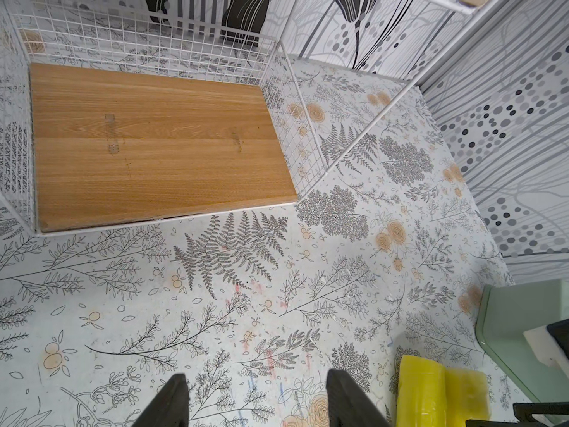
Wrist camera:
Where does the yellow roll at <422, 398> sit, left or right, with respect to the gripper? Right.
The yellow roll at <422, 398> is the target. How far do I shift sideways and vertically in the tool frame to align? 191 mm right / 204 mm down.
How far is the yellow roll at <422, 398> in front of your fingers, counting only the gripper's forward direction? ~126 mm.
